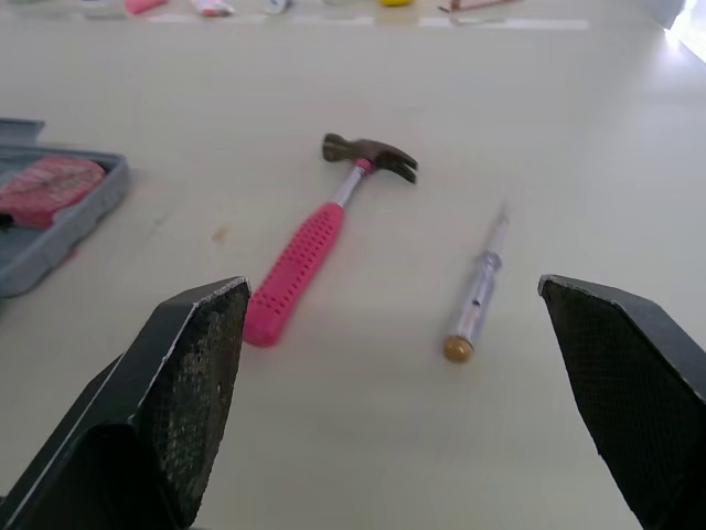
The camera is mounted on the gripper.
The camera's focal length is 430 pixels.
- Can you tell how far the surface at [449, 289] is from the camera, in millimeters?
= 216
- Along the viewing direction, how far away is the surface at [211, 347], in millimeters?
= 77
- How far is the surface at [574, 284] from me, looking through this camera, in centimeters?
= 9.0
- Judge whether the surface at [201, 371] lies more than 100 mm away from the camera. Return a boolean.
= false
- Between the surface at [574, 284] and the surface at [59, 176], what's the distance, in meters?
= 0.305
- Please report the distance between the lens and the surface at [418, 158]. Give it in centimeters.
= 30.5
